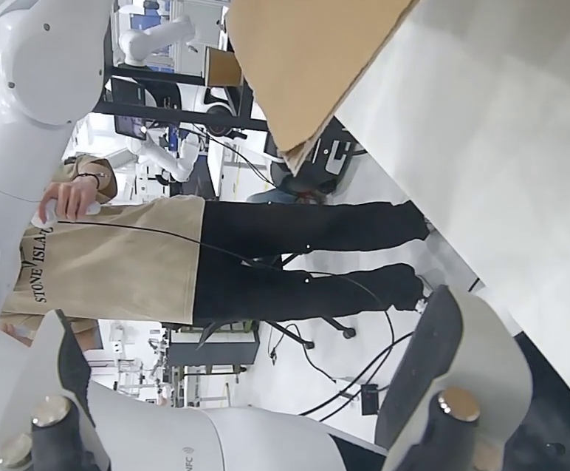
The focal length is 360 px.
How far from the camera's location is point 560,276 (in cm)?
23.7

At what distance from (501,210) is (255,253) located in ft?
2.607

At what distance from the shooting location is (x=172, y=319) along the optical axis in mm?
878

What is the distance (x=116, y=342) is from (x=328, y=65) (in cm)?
428.2

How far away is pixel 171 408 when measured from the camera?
1.266 feet

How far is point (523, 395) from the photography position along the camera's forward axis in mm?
76

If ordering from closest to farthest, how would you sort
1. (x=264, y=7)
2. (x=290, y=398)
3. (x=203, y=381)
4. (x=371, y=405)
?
(x=264, y=7), (x=371, y=405), (x=290, y=398), (x=203, y=381)

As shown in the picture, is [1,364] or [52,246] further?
[52,246]

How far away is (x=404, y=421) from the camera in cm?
8.1

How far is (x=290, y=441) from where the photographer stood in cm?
39.3

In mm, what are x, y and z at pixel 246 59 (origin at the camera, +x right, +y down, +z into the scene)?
(-24, -103, 218)

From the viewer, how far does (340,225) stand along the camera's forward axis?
3.436 ft

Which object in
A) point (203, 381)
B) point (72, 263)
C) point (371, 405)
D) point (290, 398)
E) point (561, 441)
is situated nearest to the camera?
point (561, 441)

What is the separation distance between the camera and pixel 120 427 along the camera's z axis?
31.9 cm

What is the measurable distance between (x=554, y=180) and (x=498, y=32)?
0.138m

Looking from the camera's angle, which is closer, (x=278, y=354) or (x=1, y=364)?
(x=1, y=364)

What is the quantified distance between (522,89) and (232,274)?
0.753 metres

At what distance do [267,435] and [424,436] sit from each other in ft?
1.219

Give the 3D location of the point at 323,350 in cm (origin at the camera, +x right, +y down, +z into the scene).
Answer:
(17.3, 54.8, 162.2)

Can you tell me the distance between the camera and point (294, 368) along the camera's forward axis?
1.840 metres

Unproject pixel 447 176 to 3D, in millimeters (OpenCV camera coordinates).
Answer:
(151, -52, 345)

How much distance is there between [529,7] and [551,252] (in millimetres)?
183

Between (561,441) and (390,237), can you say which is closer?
(561,441)
